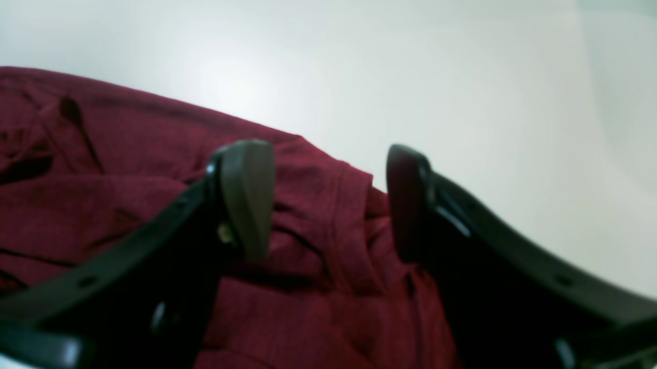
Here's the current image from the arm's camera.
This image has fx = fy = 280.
From where the picture was taken, the t-shirt near (334, 216) is about 14 centimeters away.
Point (276, 314) is at a depth of 15 centimeters.
Point (163, 33) is at a depth of 22 centimeters.
